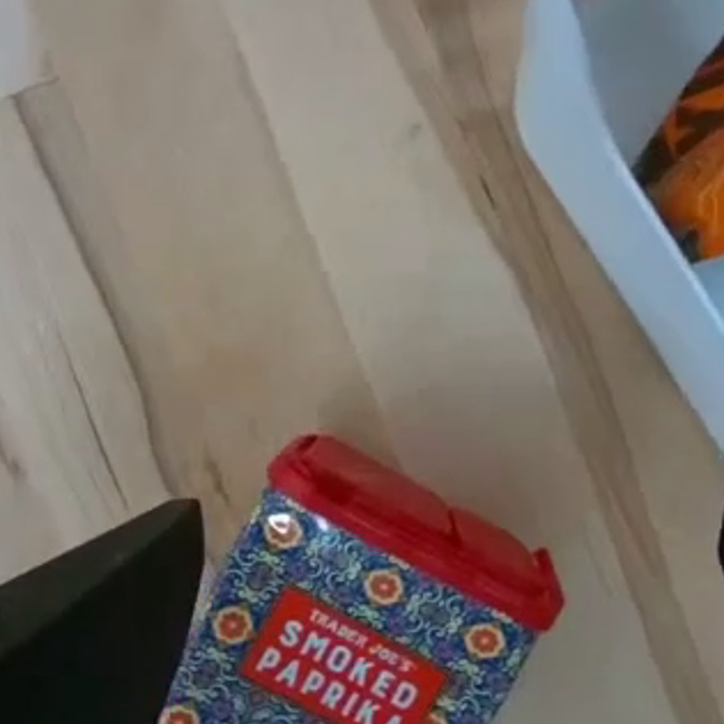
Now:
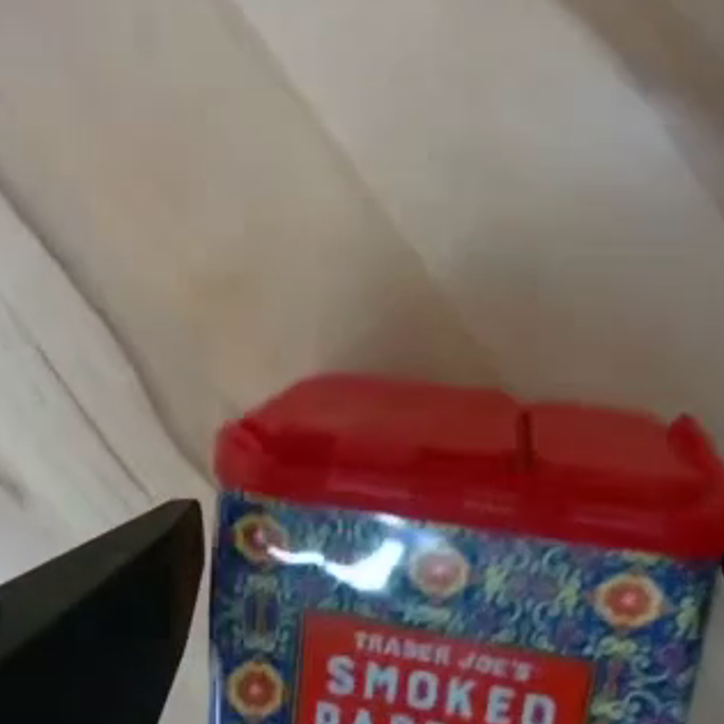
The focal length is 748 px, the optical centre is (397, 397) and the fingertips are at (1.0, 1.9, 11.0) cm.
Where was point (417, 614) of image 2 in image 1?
[357, 609]
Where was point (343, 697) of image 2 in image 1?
[286, 648]
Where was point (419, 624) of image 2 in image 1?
[356, 616]
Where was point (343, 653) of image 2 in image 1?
[299, 620]
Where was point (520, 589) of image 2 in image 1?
[426, 614]
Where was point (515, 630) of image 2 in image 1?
[412, 639]
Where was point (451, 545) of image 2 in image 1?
[398, 574]
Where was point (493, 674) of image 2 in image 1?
[387, 662]
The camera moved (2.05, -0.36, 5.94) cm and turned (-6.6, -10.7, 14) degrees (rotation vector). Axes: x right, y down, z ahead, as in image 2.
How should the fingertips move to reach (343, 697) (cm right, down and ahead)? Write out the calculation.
Same point in image 1: (286, 648)
Lens distortion: small
With the camera's turn undone = (286, 648) rotated by (6.6, 10.7, -14) degrees = (478, 557)
Shift in y = 557 - 697 = -140 px
Pixels from centre = 557 - 397 = 160 px
Depth = (focal length * move down - pixels from centre * move ahead) / shift = (748 * (-0.36) - 160 * 5.94) / (-140) = (-269.28 - 950.4) / (-140) = -1219.68 / (-140) = 8.7 cm
Right of the camera = (x - centre x) * depth / focal length = (343 - 397) * 8.7 / 748 = -0.6 cm
Down from the camera = (y - centre y) * depth / focal length = (697 - 397) * 8.7 / 748 = 3.5 cm
Offset = (right, down, depth) - fingertips = (-0.6, 3.5, 8.7) - (1.0, 1.9, 11.0) = (-1.6, 1.6, -2.3) cm
Between the fingers? maybe
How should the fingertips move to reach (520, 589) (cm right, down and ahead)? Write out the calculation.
Same point in image 1: (426, 614)
Lens distortion: small
With the camera's turn undone = (426, 614) rotated by (6.6, 10.7, -14) degrees = (607, 498)
Shift in y = 498 - 589 = -91 px
Pixels from centre = 498 - 397 = 101 px
Depth = (focal length * move down - pixels from centre * move ahead) / shift = (748 * (-0.36) - 101 * 5.94) / (-91) = (-269.28 - 599.94) / (-91) = -869.22 / (-91) = 9.6 cm
Right of the camera = (x - centre x) * depth / focal length = (520 - 397) * 9.6 / 748 = 1.6 cm
Down from the camera = (y - centre y) * depth / focal length = (589 - 397) * 9.6 / 748 = 2.5 cm
Offset = (right, down, depth) - fingertips = (1.6, 2.5, 9.6) - (1.0, 1.9, 11.0) = (0.6, 0.6, -1.4) cm
Between the fingers? yes
